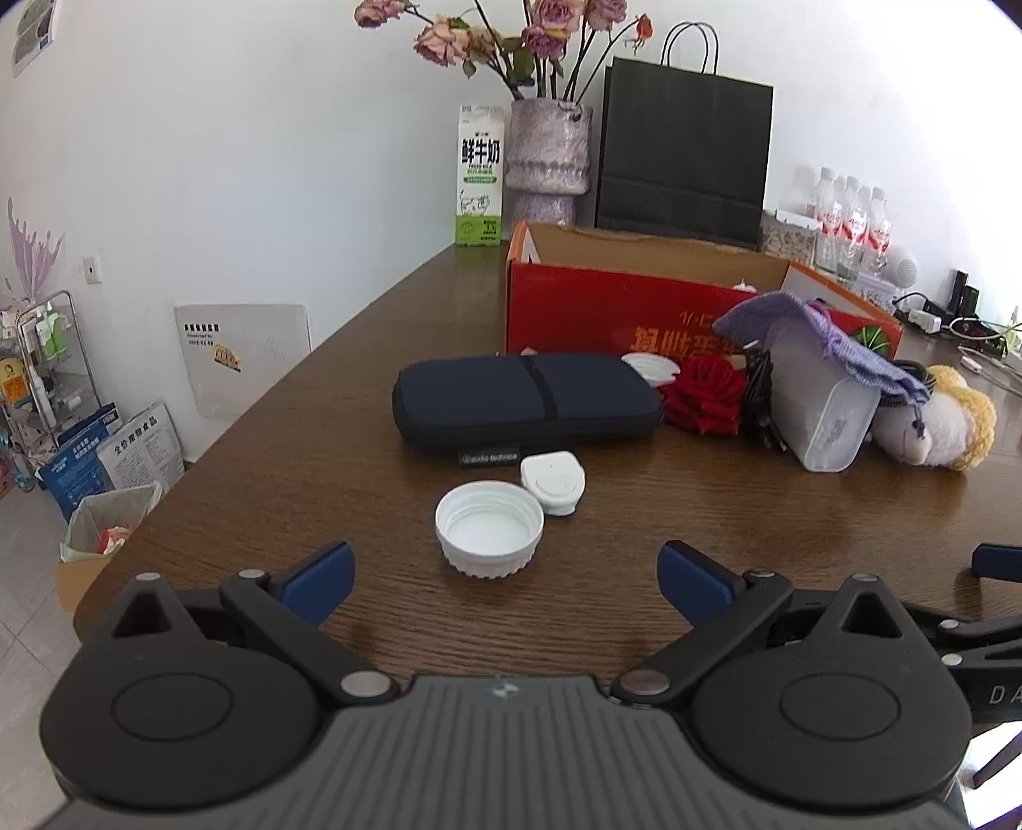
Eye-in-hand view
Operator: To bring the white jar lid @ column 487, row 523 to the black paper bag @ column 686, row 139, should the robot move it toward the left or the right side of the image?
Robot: right
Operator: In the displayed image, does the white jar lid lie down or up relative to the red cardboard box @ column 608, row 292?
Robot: down
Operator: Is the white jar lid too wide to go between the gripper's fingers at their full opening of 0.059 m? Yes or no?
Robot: No
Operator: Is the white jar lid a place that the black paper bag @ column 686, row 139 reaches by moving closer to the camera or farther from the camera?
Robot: closer
